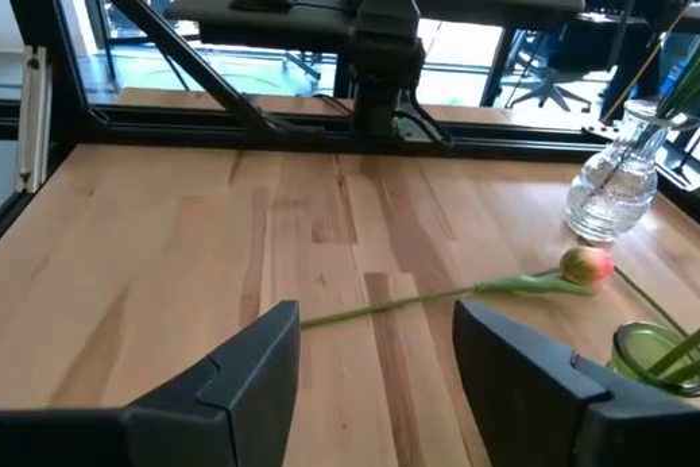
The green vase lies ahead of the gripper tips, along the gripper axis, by 62 mm.
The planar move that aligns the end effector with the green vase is 116 mm right and 46 mm down.
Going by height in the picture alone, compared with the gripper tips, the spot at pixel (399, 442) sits lower.
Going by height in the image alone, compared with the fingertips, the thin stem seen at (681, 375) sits lower.
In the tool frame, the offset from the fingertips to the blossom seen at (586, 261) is 210 mm right, 97 mm down and 270 mm forward.
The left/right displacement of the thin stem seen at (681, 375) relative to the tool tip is 120 mm right.
